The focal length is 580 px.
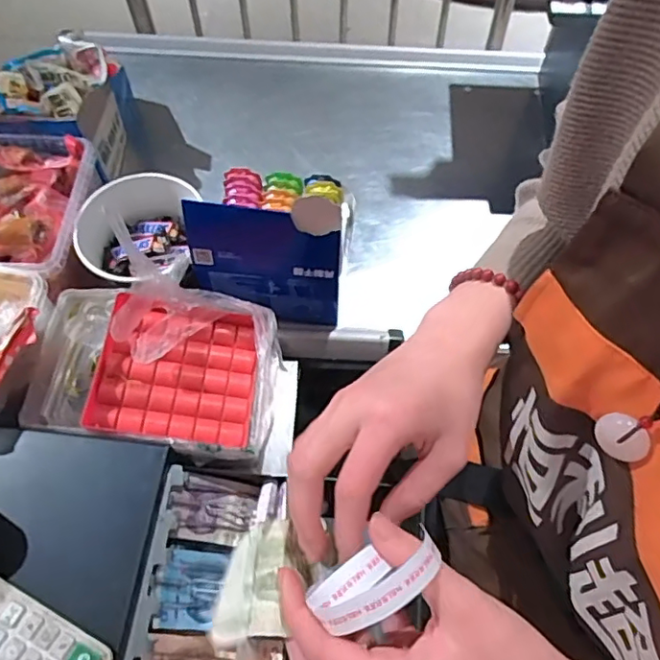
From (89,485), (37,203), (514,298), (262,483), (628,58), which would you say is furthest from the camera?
(37,203)

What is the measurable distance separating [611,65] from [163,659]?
557 millimetres

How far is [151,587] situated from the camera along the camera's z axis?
522mm

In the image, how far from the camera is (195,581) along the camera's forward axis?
54.3 centimetres

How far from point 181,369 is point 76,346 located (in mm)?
115

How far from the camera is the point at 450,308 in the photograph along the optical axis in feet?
1.211

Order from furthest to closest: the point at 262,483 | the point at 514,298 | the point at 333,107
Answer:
the point at 333,107
the point at 262,483
the point at 514,298

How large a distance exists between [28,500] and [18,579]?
0.069 meters

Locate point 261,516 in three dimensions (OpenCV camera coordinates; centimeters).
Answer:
(-6.8, 18.6, 56.6)

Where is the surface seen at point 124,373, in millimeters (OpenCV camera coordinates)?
(-216, 47, 611)

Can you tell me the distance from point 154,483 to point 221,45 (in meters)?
0.741

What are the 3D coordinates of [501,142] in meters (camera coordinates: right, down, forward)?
(0.292, -0.317, 0.992)

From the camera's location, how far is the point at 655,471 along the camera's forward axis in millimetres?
250

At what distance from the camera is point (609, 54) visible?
0.924ft

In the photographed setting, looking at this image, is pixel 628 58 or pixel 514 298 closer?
pixel 628 58

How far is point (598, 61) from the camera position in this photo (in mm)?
288

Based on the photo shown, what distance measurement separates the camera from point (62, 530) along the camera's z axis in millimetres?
510

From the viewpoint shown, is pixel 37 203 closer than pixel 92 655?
No

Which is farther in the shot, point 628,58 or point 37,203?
point 37,203

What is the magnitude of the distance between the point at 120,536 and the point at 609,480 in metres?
0.417

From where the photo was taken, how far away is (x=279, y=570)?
0.304 metres

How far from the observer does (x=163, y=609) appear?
51.9 cm

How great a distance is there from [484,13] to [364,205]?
1.509 meters
